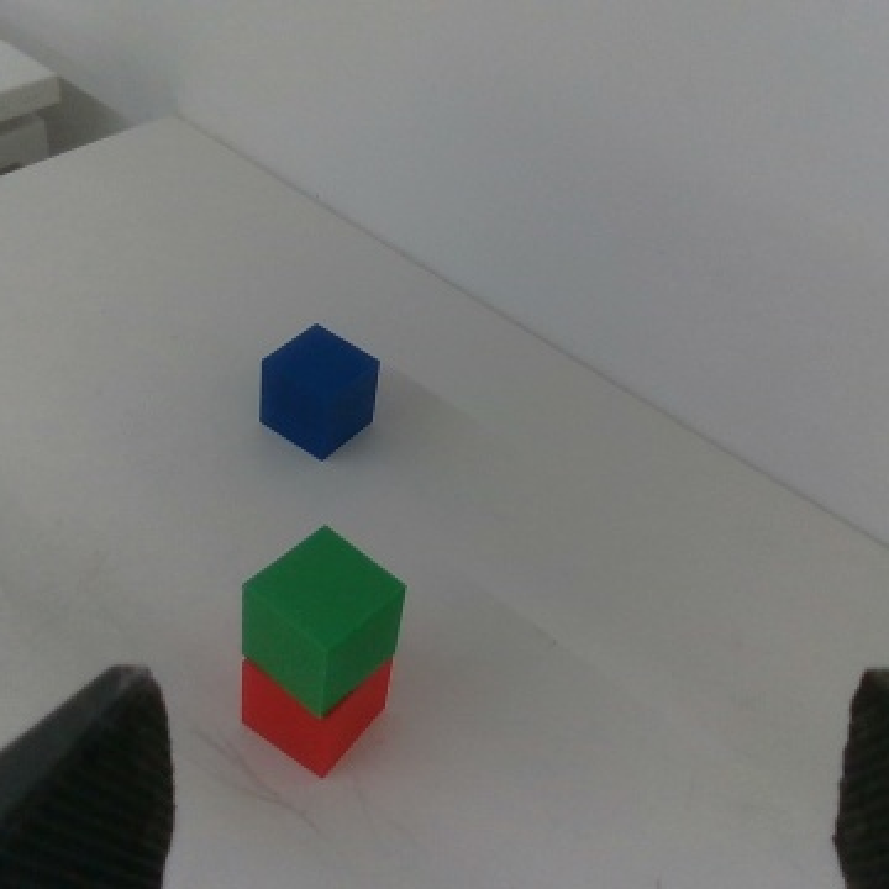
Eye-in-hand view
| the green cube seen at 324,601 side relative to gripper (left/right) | Left. |
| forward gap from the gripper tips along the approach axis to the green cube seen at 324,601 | 315 mm. |
